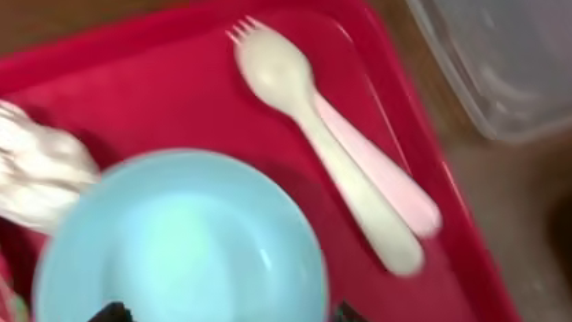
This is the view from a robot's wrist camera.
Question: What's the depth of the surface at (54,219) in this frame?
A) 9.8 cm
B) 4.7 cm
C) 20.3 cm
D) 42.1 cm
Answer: C) 20.3 cm

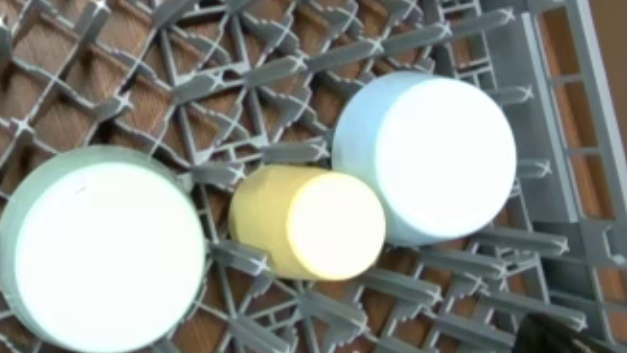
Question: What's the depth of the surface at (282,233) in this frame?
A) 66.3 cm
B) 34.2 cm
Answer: B) 34.2 cm

